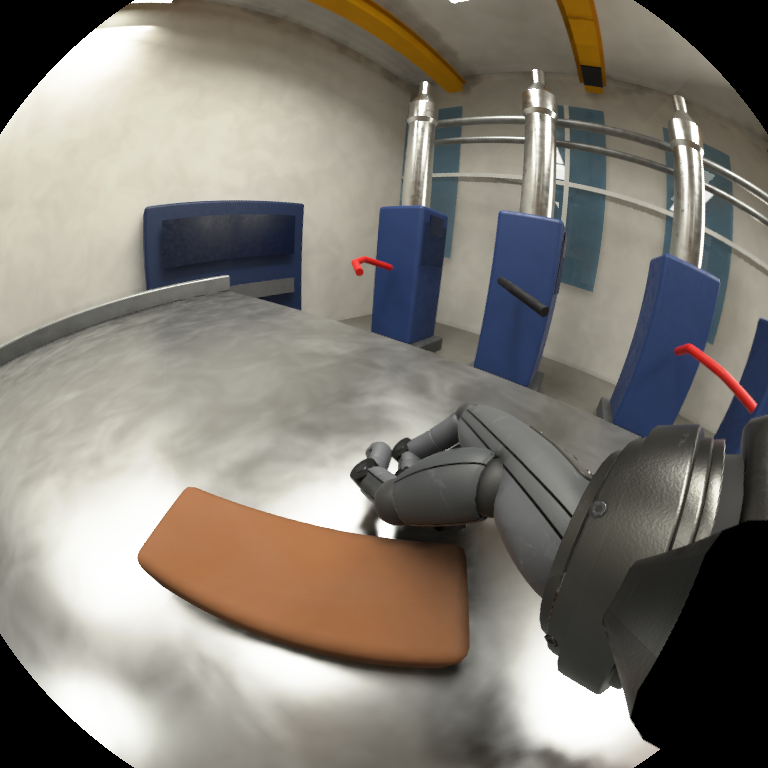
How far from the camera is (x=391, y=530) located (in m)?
0.126

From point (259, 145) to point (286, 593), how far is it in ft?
10.840

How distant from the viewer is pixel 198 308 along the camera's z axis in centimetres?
53.4

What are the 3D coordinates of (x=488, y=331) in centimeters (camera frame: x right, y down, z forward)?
(81.1, -40.8, 201.4)

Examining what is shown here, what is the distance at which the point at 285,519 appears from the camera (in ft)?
0.318

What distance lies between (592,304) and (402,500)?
3.667m

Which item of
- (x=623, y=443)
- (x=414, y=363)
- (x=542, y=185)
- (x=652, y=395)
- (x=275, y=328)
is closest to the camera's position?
(x=623, y=443)

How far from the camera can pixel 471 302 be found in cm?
364.8

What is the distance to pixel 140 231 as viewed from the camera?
1.436m

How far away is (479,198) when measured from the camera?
2.994 meters

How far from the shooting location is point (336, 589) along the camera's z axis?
0.073 meters

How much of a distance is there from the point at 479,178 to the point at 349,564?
4.192 meters

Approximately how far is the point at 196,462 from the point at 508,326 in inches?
82.56

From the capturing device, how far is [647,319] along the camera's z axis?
125.5 centimetres

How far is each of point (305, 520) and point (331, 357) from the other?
0.215 metres

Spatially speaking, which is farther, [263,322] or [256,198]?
[256,198]

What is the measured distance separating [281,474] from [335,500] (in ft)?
0.125

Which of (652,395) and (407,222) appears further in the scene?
(407,222)

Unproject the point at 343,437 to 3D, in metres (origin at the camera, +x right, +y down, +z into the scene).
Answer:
(-0.028, 0.038, 0.190)

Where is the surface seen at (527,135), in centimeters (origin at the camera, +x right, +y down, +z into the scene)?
(110.2, -190.9, 129.7)

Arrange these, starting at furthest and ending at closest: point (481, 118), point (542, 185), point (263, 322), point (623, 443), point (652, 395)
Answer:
point (481, 118), point (542, 185), point (652, 395), point (263, 322), point (623, 443)

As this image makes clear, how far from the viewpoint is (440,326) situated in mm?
3902

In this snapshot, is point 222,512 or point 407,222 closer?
point 222,512
